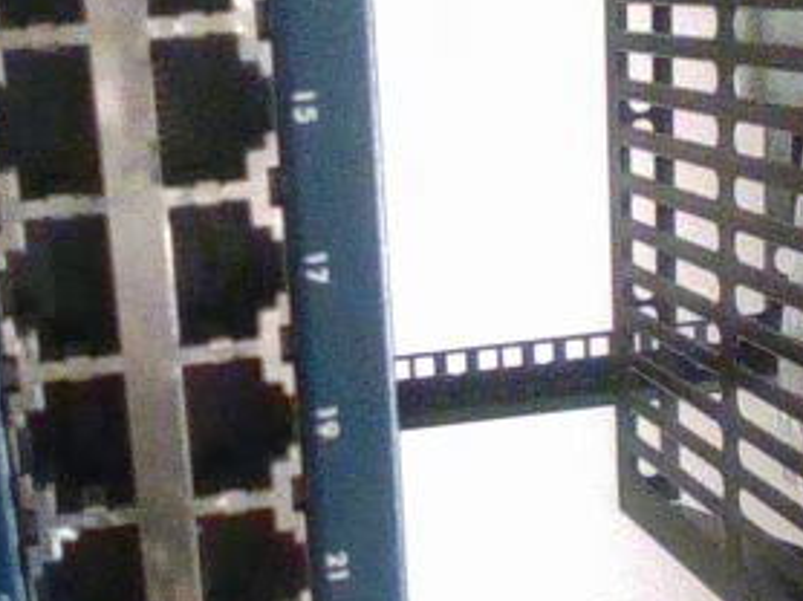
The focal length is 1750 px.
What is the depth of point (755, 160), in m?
0.45
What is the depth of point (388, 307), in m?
0.16
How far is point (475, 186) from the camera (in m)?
1.35
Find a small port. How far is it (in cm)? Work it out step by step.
Position in the image: (238, 408)
Edges: (234, 361), (247, 488)
Span in the image = sqrt((247 - 234)^2 + (488 - 361)^2) = 128 px
Actual span ≈ 1.2 cm
Depth = focal length * actual span / span in the image = 1750 * 1.2 / 128 = 16.4 cm
